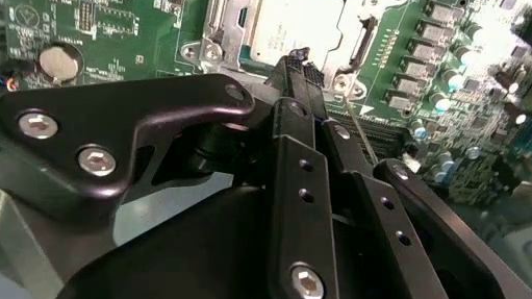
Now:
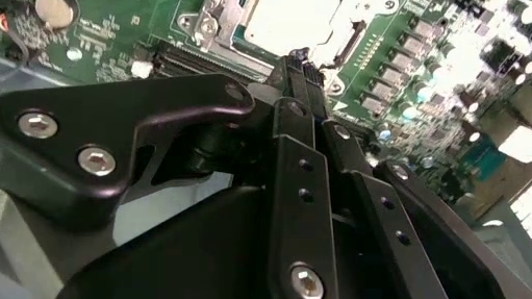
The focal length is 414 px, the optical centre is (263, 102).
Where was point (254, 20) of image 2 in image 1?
[257, 38]
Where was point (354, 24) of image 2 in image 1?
[364, 22]
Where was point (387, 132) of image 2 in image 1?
[423, 129]
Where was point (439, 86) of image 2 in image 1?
[471, 71]
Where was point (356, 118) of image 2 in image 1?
[386, 119]
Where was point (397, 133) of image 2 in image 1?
[433, 128]
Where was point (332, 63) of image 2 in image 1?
[349, 66]
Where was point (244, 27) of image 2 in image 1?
[248, 47]
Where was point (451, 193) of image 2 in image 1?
[505, 182]
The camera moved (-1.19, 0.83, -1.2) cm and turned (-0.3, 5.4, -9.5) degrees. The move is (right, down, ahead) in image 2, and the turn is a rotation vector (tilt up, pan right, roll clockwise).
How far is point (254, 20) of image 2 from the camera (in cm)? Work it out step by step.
Same point in image 1: (257, 38)
Lens distortion: small
Without the rotation = (257, 38) rotated by (0.3, -5.4, 9.5) degrees = (229, 32)
Parallax in x = 229 - 254 = -25 px
Pixels from centre = 229 - 263 = -34 px
Depth = (focal length * move right - pixels from centre * move ahead) / parallax = (414 * (-1.19) - (-34) * (-1.2)) / (-25) = (-492.66 - 40.8) / (-25) = -533.46 / (-25) = 21.3 cm
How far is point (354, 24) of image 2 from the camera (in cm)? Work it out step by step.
Same point in image 1: (364, 22)
Lens distortion: small
Without the rotation = (364, 22) rotated by (0.3, -5.4, 9.5) degrees = (335, 36)
Parallax in x = 335 - 354 = -19 px
Pixels from centre = 335 - 263 = 72 px
Depth = (focal length * move right - pixels from centre * move ahead) / parallax = (414 * (-1.19) - 72 * (-1.2)) / (-19) = (-492.66 - (-86.4)) / (-19) = -406.26 / (-19) = 21.4 cm
